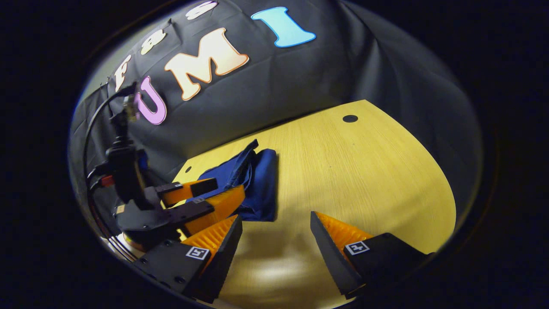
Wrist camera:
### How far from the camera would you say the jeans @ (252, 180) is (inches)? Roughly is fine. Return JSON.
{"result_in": 13}

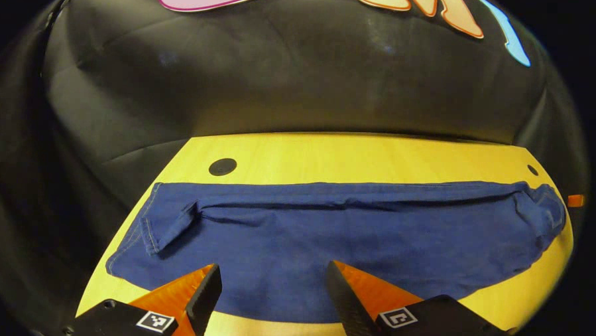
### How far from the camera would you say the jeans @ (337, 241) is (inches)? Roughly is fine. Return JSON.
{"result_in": 10}

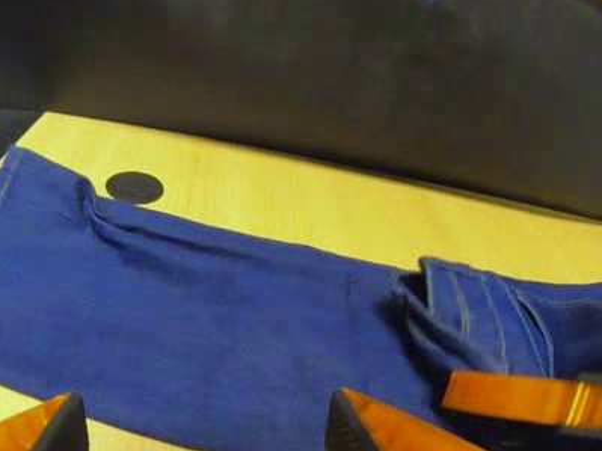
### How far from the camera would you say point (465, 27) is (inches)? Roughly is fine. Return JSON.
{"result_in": 15}

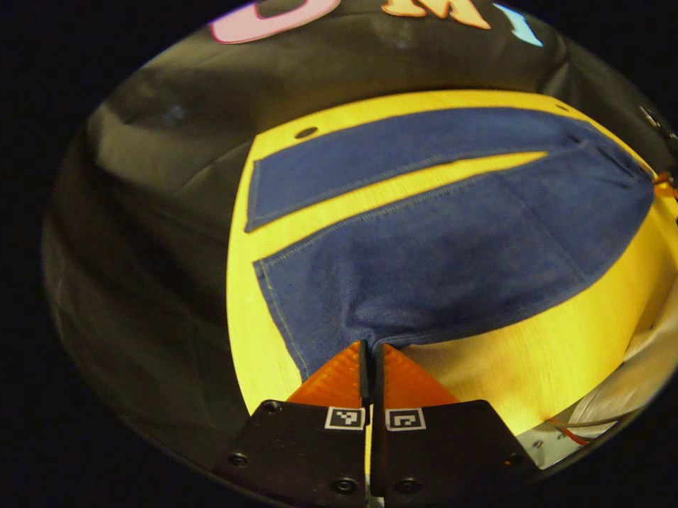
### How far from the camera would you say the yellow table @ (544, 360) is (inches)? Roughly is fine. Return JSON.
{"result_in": 4}

